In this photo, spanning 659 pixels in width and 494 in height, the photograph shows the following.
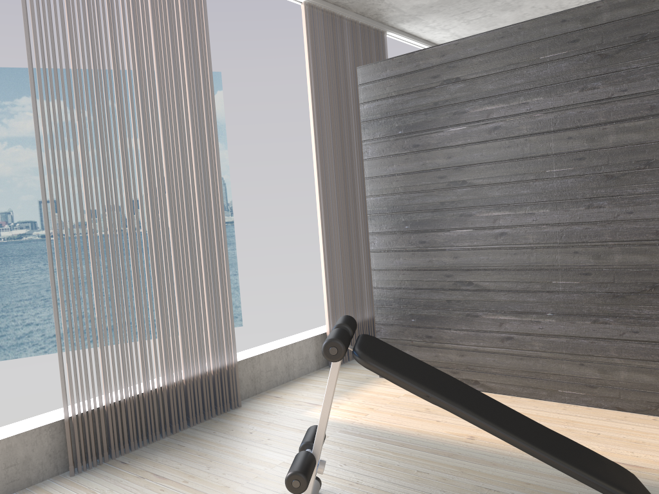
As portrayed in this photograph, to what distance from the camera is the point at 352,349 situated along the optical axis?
6.82ft

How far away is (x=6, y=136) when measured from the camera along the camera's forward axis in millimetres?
28702

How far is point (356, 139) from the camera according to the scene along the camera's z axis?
463 cm

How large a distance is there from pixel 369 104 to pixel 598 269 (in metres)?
1.77

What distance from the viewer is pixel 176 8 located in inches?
129

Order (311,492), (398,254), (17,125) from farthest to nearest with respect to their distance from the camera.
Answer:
(17,125), (398,254), (311,492)

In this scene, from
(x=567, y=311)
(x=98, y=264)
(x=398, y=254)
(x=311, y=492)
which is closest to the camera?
(x=311, y=492)

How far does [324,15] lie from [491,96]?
1676mm

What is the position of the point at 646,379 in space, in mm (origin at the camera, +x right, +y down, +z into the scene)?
(1633, 685, 2940)

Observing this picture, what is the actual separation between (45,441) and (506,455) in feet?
7.11

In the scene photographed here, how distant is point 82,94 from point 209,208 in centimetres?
96

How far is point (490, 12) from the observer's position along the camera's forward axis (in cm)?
484

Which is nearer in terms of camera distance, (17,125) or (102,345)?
(102,345)

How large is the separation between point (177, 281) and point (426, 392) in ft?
5.96

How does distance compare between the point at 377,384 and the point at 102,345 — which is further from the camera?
the point at 377,384

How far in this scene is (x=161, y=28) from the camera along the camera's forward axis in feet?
10.6

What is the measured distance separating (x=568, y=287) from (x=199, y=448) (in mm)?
2163

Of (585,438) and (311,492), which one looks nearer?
(311,492)

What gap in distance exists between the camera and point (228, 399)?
3.51 meters

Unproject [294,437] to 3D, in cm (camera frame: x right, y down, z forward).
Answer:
(-19, 101, 301)

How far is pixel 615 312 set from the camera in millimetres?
3003

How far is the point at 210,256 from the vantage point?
347 cm

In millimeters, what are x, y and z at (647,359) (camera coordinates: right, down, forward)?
(1630, 576, 2930)
